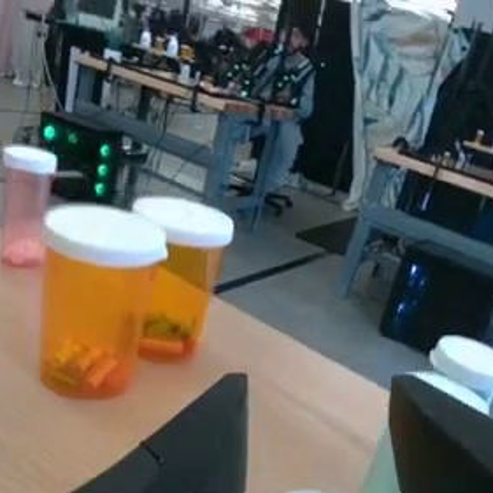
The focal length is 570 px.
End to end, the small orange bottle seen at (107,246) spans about 7.5 cm.
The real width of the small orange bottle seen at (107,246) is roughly 3.8 cm.
